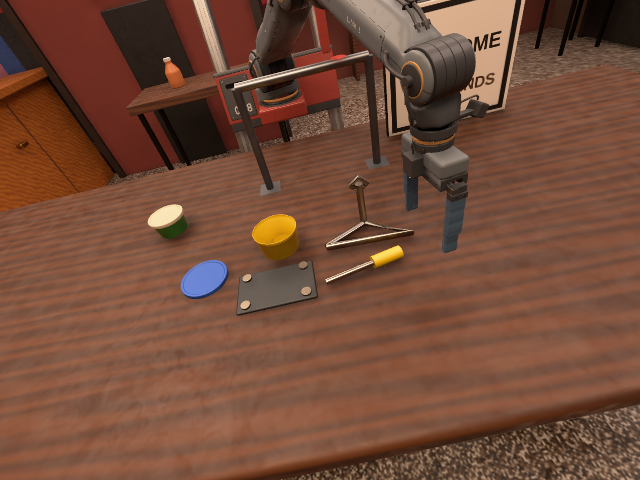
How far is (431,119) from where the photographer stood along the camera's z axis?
1.473 feet

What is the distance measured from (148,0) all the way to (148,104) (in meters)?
0.884

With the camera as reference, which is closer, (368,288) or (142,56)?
(368,288)

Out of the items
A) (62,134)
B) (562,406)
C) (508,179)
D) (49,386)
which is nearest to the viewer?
(562,406)

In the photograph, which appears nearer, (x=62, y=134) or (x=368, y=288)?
(x=368, y=288)

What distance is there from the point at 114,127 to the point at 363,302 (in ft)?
10.517

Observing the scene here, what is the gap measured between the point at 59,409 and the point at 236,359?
1.009 feet

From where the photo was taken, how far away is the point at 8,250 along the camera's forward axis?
3.160ft

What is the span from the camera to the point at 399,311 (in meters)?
0.549

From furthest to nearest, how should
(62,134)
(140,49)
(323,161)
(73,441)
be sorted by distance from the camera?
(62,134) → (140,49) → (323,161) → (73,441)

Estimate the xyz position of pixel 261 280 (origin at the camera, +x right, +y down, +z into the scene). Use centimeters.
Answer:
(-12.0, 8.3, 65.5)

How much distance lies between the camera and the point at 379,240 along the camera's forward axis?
2.225ft

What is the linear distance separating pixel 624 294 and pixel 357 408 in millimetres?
448

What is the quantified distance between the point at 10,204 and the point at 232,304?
2385mm

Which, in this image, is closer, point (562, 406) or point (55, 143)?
point (562, 406)

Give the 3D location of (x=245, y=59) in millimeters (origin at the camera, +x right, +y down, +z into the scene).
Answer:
(-621, -1505, 2659)

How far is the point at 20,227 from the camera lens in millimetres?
1060

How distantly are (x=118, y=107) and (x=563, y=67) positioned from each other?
13.582 ft

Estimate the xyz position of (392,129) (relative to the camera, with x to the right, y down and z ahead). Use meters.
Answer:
(0.228, -0.347, 1.003)

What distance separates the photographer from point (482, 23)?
2.767 feet

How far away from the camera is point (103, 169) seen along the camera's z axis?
3094 millimetres

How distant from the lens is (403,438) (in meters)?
0.412

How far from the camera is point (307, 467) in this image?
0.416 metres
